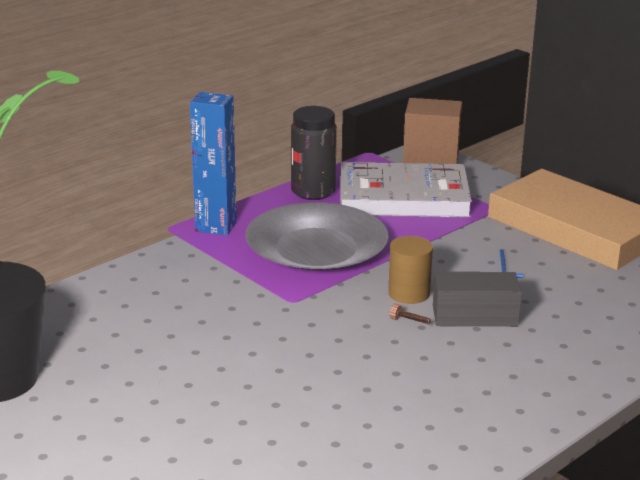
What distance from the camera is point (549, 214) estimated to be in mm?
1633

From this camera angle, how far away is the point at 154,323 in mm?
1452

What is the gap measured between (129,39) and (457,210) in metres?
3.130

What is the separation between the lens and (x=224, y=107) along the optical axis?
1558mm

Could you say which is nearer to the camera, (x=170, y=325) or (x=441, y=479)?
(x=441, y=479)

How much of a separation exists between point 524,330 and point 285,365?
29.0cm

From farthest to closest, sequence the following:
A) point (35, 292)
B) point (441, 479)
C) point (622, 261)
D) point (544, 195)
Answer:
point (544, 195)
point (622, 261)
point (35, 292)
point (441, 479)

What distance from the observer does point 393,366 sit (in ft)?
4.518

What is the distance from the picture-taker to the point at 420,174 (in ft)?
5.790

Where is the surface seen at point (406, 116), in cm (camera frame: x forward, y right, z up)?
(179.7, 12.7, 18.1)

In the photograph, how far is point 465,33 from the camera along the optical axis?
15.450 ft

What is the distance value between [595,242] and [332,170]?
0.382 meters

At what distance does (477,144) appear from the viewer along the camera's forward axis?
12.381 ft

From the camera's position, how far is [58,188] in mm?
3470

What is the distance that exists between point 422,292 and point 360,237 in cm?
16.6

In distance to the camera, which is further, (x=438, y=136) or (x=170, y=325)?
(x=438, y=136)

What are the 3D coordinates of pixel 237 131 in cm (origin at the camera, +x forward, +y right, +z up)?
(384.4, -25.9, 34.0)
